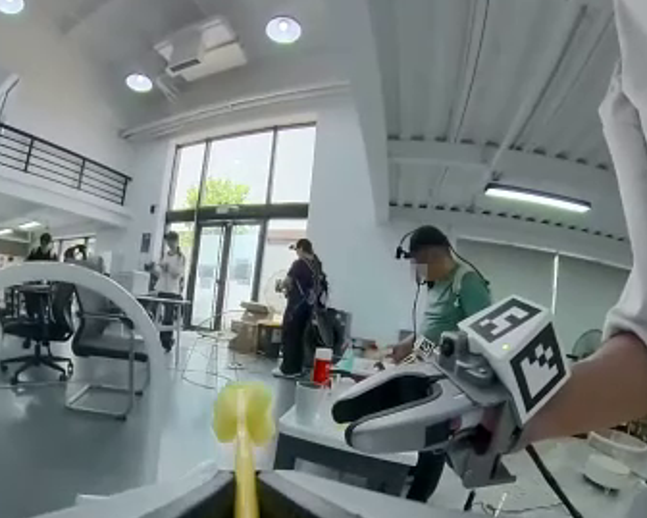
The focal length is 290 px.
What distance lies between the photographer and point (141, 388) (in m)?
1.743

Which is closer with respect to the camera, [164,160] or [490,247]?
[490,247]

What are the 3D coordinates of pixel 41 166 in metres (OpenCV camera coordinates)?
(-4.714, -1.984, 3.641)

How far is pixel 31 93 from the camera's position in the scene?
3218mm

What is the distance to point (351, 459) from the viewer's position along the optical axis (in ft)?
2.352

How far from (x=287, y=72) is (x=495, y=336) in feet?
18.675

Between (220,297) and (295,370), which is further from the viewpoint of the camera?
(220,297)

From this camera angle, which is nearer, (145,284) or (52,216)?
(145,284)

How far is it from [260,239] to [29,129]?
15.102 feet

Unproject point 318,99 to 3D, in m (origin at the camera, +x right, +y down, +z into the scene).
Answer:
(0.019, -2.897, 5.258)

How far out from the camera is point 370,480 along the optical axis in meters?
0.699

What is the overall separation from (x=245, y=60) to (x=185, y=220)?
3.211 m

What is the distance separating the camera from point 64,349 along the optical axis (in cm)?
192.5

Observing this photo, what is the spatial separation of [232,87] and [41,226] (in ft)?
15.007

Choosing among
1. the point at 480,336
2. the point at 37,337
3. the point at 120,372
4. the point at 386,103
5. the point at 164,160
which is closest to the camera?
the point at 480,336

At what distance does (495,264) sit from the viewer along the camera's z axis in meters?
4.544

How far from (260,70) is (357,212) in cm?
307.2

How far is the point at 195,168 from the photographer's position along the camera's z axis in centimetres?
573.6

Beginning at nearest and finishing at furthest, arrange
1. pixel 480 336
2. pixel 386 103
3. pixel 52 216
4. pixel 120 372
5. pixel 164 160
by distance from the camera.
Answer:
pixel 480 336 → pixel 120 372 → pixel 386 103 → pixel 52 216 → pixel 164 160

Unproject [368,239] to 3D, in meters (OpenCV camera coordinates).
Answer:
(0.705, -0.304, 4.754)

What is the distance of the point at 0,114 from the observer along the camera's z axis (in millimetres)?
2766

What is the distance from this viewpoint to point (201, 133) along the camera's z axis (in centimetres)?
560.9

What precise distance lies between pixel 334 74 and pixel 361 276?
328.6 cm
